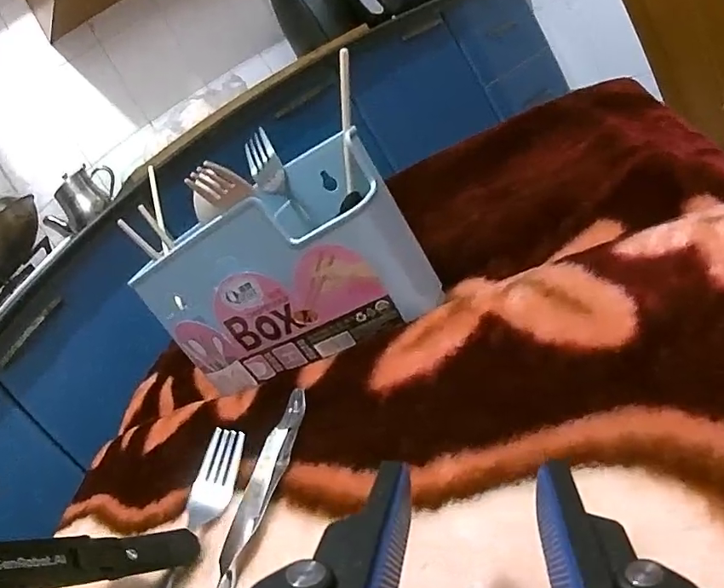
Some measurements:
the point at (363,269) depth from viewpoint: 29.6 centimetres.
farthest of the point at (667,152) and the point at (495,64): The point at (495,64).
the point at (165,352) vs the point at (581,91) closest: The point at (581,91).
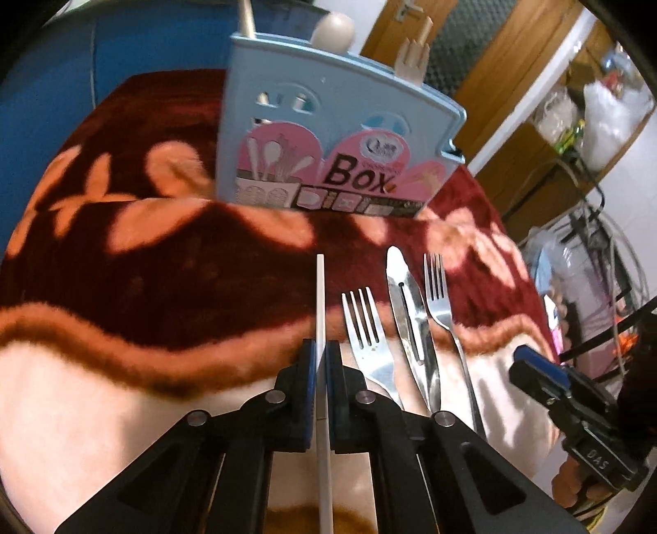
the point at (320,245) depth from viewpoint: 16.4 centimetres.
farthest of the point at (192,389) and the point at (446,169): The point at (446,169).
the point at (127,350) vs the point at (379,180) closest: The point at (127,350).
